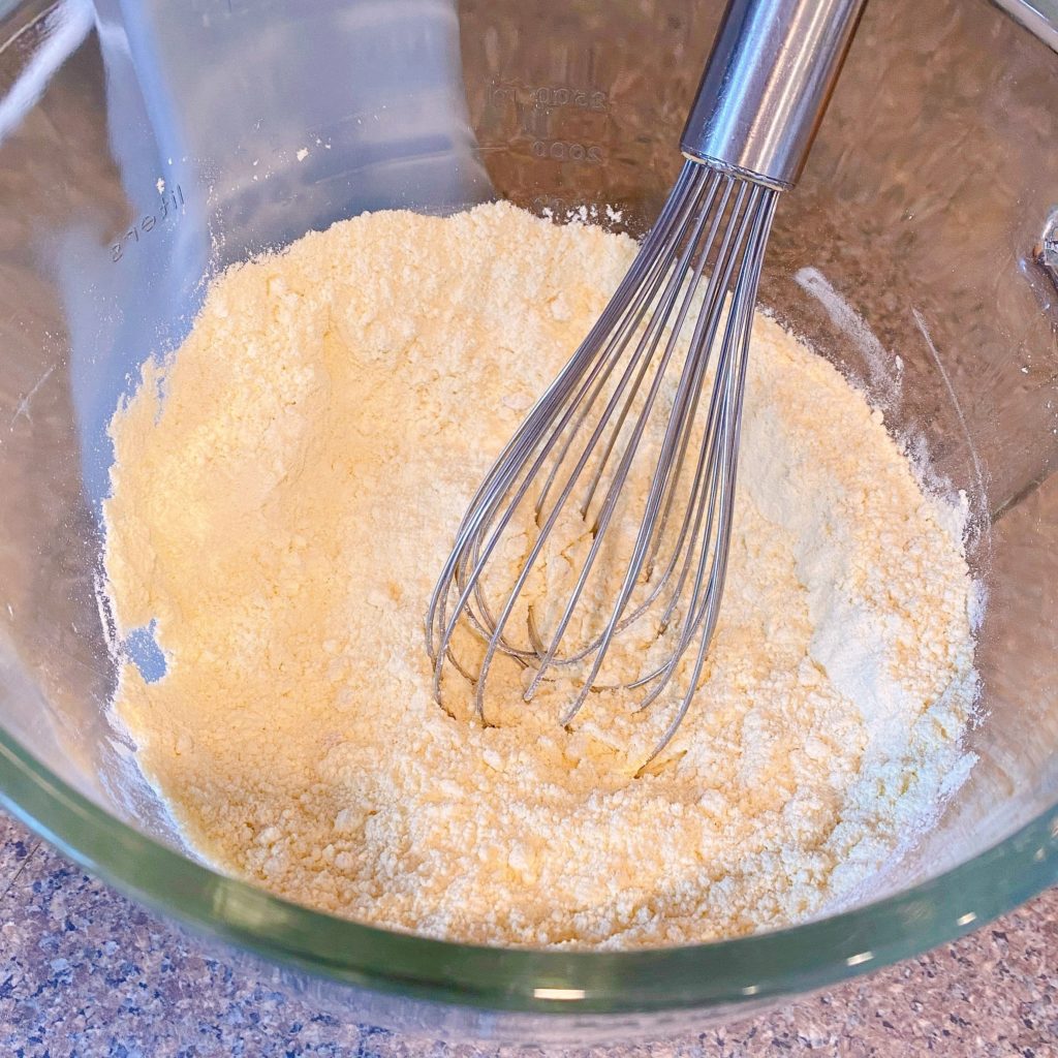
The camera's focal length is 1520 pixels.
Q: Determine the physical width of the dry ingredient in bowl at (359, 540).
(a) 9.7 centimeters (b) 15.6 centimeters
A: b
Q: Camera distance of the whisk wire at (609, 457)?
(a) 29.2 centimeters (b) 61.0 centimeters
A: a
